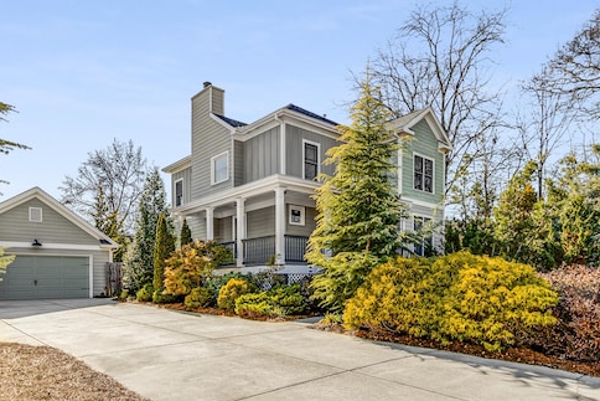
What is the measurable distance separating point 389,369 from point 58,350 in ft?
16.3

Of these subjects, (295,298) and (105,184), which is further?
(105,184)

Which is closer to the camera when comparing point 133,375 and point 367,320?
point 133,375

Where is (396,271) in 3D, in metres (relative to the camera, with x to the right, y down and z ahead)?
(1.76, 1.30, 8.25)

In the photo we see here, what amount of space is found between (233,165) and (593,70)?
54.1ft

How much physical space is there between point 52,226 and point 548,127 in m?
25.4

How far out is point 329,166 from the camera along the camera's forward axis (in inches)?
666

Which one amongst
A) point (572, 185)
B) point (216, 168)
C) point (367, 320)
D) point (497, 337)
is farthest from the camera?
point (216, 168)

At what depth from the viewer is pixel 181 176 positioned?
21.2 m

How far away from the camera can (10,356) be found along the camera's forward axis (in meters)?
5.89

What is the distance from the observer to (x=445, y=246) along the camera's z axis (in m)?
14.2

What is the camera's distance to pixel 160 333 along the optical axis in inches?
329

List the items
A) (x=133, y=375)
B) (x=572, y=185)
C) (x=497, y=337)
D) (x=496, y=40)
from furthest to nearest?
(x=496, y=40)
(x=572, y=185)
(x=497, y=337)
(x=133, y=375)

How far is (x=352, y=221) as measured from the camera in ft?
31.1

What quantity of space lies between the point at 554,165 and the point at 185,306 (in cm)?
1985

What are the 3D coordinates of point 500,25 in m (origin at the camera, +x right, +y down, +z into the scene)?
(10.77, -9.50, 24.05)

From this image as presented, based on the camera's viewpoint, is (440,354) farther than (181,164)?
No

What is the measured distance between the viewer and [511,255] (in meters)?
12.5

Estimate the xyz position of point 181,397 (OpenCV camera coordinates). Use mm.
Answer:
(-1217, 2009, 4388)

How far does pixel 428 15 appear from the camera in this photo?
25.4 m

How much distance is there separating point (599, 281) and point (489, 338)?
6.46ft

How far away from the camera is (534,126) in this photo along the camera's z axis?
2441 cm

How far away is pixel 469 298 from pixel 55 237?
17.8 meters
